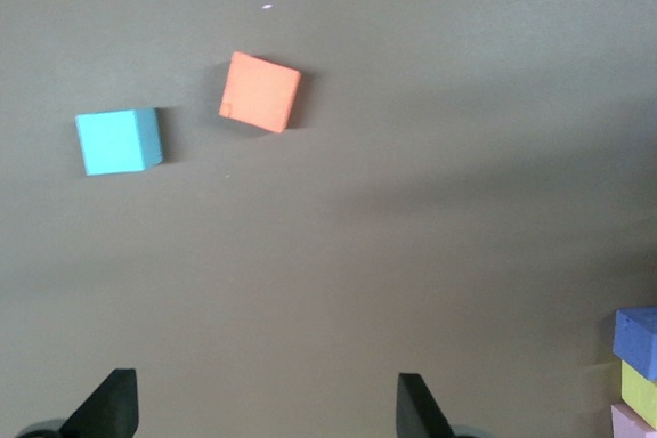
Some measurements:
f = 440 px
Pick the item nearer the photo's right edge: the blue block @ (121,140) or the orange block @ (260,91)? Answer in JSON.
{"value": "the orange block"}

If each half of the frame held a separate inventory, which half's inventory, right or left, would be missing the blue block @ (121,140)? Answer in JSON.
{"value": "right"}

